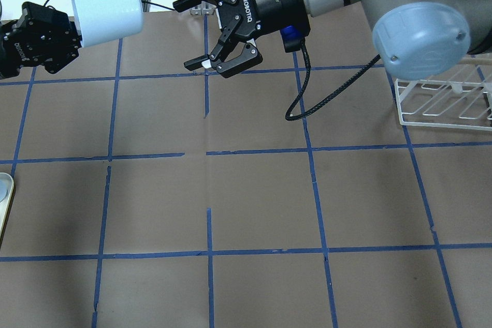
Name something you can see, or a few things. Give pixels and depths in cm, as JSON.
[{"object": "white wire dish rack", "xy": [450, 102], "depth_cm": 85.2}]
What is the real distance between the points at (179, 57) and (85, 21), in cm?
58.2
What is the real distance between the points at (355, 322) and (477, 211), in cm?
37.5
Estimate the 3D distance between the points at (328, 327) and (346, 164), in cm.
36.2
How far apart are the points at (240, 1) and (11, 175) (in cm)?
70.1
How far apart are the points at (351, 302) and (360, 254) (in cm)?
10.0
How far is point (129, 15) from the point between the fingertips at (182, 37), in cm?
8.2
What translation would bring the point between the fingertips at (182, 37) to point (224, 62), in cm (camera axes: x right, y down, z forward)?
5.8, 4.8, -4.2
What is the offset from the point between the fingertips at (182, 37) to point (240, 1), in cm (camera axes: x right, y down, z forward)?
7.8, -3.0, -4.6
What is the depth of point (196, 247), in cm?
79.2
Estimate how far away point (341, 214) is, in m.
0.81
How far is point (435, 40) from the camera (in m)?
0.33
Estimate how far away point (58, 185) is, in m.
0.87
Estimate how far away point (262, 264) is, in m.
0.77
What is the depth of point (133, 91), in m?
0.98
